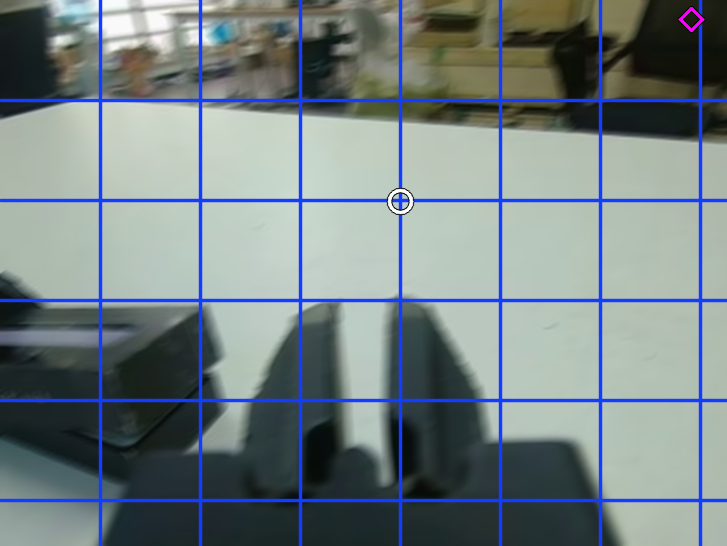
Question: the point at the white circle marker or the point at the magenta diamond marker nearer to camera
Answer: The point at the white circle marker.

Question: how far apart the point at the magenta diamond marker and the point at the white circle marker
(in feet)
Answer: About 6.8 feet apart.

